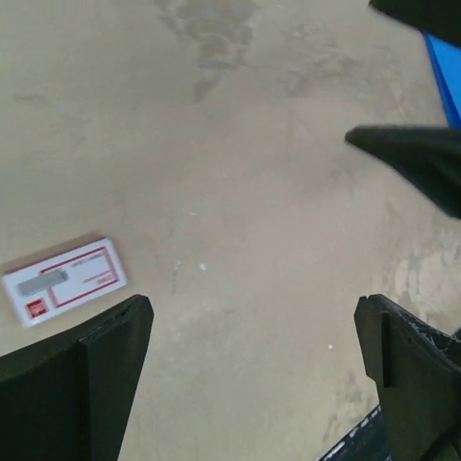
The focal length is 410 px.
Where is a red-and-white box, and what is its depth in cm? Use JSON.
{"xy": [64, 280], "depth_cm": 28.3}
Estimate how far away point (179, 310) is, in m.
0.333
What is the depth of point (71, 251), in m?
0.286
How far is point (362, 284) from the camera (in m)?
0.453
